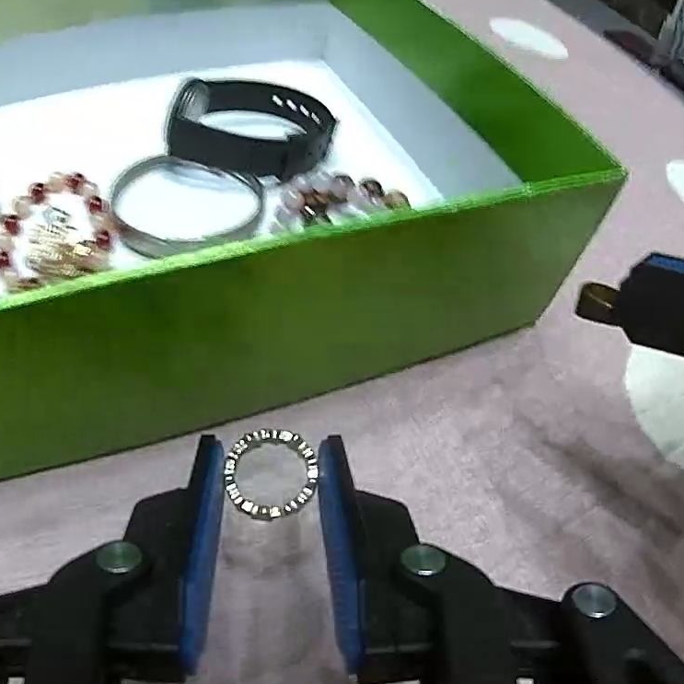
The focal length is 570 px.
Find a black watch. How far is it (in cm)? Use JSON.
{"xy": [193, 141], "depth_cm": 21.7}
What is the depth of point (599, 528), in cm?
14.9
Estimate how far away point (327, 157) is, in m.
0.25
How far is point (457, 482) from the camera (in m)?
0.16
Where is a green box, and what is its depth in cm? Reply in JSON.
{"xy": [178, 344], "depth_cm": 12.3}
